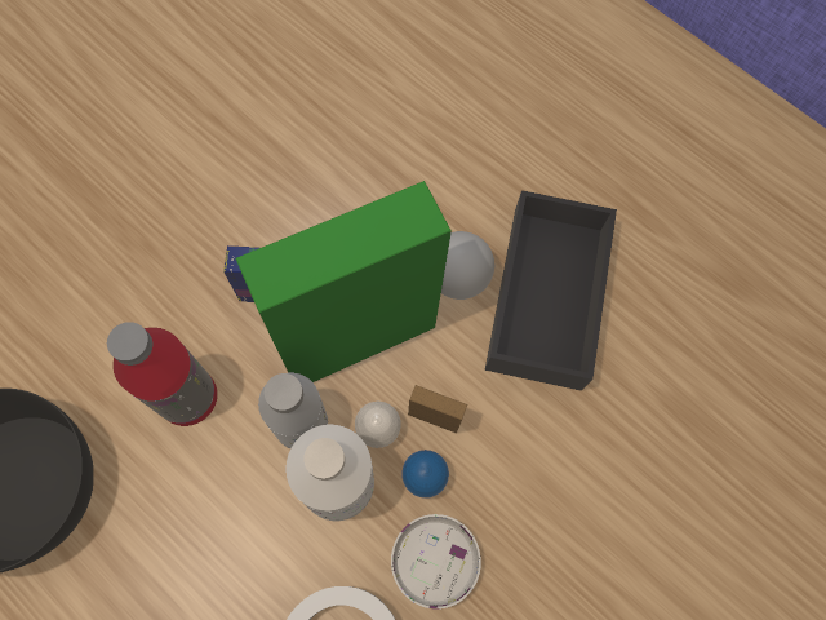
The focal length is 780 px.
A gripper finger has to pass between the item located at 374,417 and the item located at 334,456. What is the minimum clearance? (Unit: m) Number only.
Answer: 0.007
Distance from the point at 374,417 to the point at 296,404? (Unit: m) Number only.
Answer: 0.104
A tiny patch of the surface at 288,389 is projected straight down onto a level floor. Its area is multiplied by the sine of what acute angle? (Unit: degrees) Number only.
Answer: 90
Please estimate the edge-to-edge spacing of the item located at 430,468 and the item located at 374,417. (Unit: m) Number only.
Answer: 0.020
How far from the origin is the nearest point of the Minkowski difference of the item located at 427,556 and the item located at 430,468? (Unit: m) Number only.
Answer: 0.015
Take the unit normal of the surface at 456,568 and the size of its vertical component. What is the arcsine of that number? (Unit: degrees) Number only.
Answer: 90
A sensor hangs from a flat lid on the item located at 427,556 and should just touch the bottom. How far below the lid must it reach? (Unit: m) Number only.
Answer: 0.013
